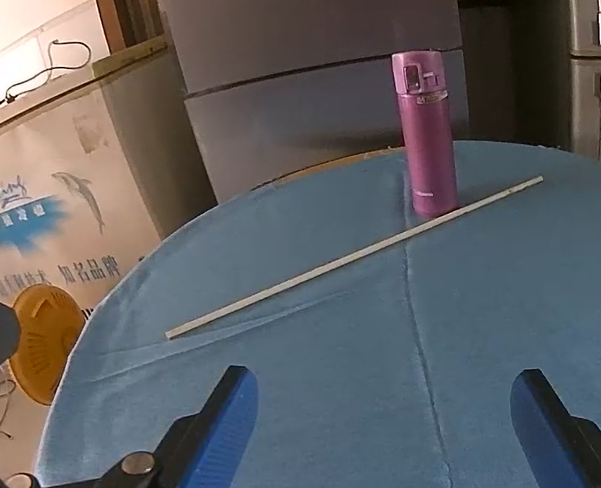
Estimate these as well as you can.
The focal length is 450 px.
The point at column 92, row 92 sits deeper in the scene than the point at column 239, row 203, by 18.5 centimeters.
The point at column 218, row 102 appears at a camera distance of 89.0 centimeters.
Comparing the point at column 210, row 307 and the point at column 123, row 142, the more distant object is the point at column 123, row 142.
The depth of the point at column 563, row 185 is 57.7 centimeters.
Seen from the camera, the point at column 473, row 115 lies at a depth of 147.4 centimeters.
In the real scene, the point at column 239, row 203 and the point at column 473, row 115 are separated by 106.0 centimeters, point to point.
Measured in 3D, the distance from the point at column 218, row 102 to the point at column 92, row 92 is 36.2 centimeters.
